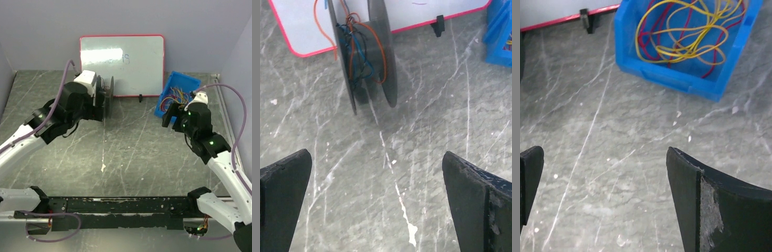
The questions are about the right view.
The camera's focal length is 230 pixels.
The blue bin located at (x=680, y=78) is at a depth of 30.9 centimeters.
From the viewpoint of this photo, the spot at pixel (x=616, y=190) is 35.1 centimeters away.
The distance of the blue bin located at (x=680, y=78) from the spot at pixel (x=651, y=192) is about 16.8 centimeters.
